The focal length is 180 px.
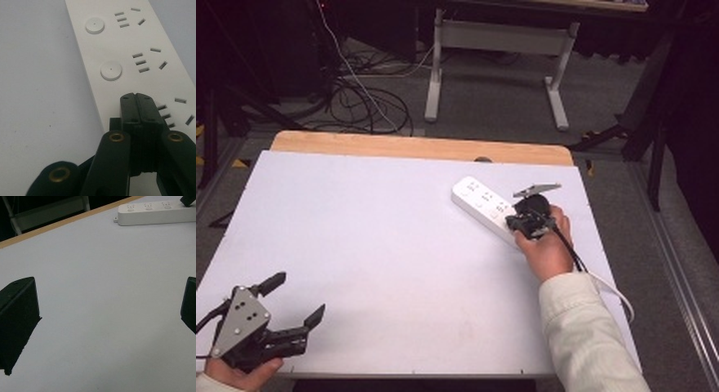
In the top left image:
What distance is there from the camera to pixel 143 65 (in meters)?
0.122

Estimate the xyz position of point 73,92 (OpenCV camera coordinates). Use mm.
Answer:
(-20, -5, 154)

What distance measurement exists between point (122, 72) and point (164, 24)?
9.4cm

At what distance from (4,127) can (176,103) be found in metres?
0.131

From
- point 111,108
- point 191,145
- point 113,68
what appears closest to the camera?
point 191,145

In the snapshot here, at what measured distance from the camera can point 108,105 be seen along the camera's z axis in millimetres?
104

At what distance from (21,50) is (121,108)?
0.436 feet

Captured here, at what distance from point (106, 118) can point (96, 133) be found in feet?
0.173

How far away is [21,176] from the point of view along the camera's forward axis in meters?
0.132

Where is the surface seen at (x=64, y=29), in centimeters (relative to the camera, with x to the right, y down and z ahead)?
(-3.3, -6.8, 18.1)

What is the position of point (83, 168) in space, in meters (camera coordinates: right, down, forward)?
(-0.005, 0.026, 0.066)

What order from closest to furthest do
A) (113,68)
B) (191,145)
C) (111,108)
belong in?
(191,145), (111,108), (113,68)

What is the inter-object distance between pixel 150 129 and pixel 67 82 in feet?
0.334

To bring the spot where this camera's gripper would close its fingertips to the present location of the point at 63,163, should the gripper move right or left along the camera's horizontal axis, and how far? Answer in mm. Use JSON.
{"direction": "left", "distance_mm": 32}

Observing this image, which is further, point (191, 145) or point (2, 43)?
point (2, 43)

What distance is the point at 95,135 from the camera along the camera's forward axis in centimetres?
13.8

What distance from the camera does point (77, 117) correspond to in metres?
0.145

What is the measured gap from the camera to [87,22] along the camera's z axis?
13.8cm

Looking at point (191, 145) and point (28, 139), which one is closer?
point (191, 145)

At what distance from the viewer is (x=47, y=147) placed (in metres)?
0.138

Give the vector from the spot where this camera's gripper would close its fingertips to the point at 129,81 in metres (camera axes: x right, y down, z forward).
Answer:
(0.002, -0.018, 0.007)

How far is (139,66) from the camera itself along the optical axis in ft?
0.400

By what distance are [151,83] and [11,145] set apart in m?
0.113

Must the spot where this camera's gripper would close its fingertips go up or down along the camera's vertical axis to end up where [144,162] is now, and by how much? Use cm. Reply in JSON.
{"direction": "down", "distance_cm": 2.2}

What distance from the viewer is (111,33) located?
5.32 inches

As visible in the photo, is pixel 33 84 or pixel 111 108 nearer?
pixel 111 108

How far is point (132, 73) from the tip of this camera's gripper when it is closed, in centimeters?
2.5
